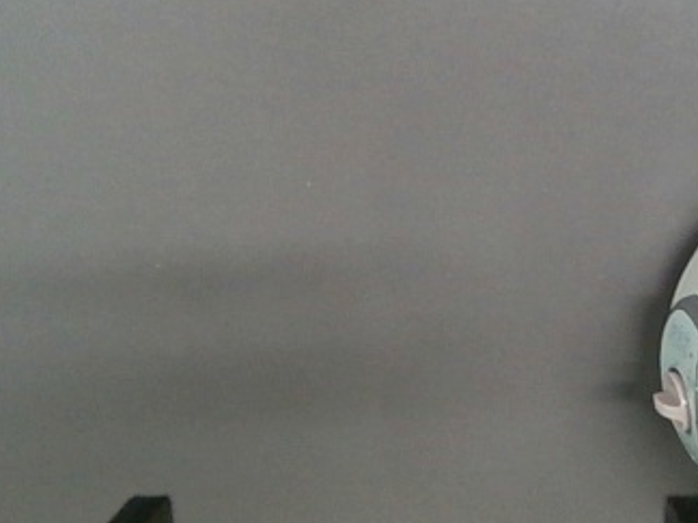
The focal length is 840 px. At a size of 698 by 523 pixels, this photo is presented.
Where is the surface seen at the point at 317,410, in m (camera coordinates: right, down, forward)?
(-0.021, 0.109, 0.628)

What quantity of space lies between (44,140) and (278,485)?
301 millimetres

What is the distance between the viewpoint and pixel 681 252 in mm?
561

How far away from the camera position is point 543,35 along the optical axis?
1.742ft

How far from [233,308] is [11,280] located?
0.519ft

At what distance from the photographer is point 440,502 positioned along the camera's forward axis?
2.097 feet

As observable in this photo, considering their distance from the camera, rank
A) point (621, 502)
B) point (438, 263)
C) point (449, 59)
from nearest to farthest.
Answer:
point (449, 59) → point (438, 263) → point (621, 502)

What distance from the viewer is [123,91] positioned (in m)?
0.58

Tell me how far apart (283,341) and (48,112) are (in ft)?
0.73

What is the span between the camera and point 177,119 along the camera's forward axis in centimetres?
57.7

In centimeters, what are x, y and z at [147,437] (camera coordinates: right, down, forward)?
(-14.8, 13.1, 65.0)

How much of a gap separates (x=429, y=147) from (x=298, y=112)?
0.09 m

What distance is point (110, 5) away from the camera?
56.0 centimetres

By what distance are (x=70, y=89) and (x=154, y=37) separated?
2.68 inches

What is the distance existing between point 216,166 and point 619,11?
0.29 meters

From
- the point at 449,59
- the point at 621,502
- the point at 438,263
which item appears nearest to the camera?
the point at 449,59

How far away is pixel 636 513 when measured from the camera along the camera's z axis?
24.55 inches

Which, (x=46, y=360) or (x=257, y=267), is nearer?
(x=257, y=267)

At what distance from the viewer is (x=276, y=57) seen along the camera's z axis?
0.56 m

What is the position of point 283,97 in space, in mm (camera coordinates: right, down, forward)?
(-43, -110, 564)

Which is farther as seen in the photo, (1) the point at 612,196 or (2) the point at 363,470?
(2) the point at 363,470

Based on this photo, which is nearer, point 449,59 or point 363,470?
point 449,59

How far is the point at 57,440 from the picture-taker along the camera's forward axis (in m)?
0.66
